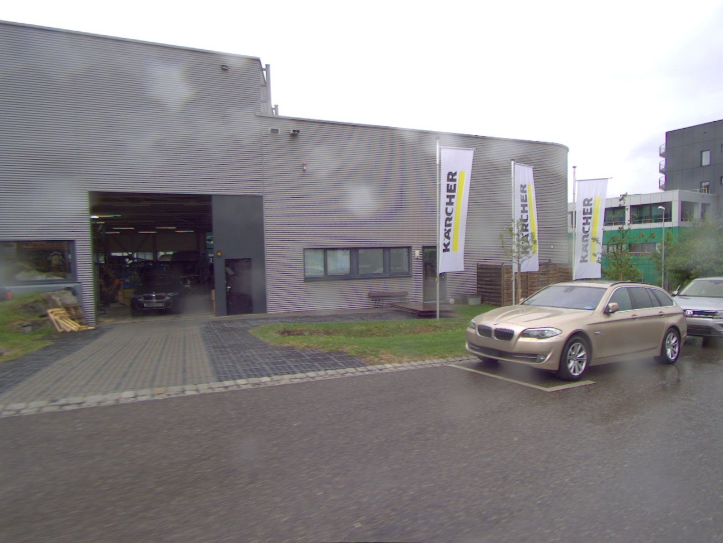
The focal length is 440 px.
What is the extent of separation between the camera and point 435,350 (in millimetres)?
8374

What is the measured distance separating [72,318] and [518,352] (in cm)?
1357

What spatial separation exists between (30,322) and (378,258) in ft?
40.8

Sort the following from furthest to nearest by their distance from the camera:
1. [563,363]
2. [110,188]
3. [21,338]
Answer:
[110,188] > [21,338] > [563,363]

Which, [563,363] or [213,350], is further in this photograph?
[213,350]

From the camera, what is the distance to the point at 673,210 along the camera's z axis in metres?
52.6

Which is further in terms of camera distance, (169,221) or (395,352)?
(169,221)

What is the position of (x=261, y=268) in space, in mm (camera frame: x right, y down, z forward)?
(-3945, -133, 17806)

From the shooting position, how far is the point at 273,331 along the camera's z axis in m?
10.5

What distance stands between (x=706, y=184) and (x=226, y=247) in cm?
6676

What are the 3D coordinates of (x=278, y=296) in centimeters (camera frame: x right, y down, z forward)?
(-334, 97, 1808)

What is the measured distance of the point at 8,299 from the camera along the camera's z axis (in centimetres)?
1307

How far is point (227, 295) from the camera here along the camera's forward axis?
18569 millimetres

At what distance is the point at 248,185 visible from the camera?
57.3ft

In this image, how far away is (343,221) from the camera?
1898 centimetres

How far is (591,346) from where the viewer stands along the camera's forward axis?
6740 mm

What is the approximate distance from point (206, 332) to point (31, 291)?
696 cm

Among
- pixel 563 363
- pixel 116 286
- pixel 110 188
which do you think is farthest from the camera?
pixel 116 286

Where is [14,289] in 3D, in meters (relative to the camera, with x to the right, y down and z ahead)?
(-10.66, 0.52, 13.95)

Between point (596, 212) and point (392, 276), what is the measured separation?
8.92 m

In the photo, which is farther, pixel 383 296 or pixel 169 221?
pixel 169 221

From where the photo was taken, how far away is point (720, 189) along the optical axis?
5736cm

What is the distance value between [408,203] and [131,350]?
14076mm
